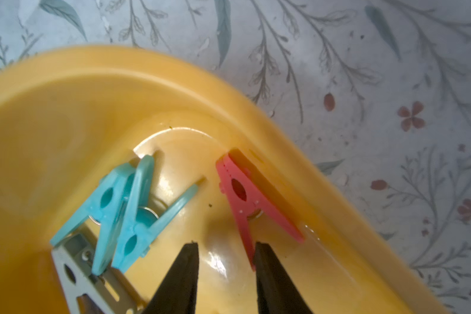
- To drag the grey clothespin @ (87, 279) away from the red clothespin @ (246, 203), should I pull it leftward in the picture?
= yes
- Counting pixel columns from the left edge, does the grey clothespin @ (87, 279) sit in a lower-numbered column than the red clothespin @ (246, 203)?
= yes
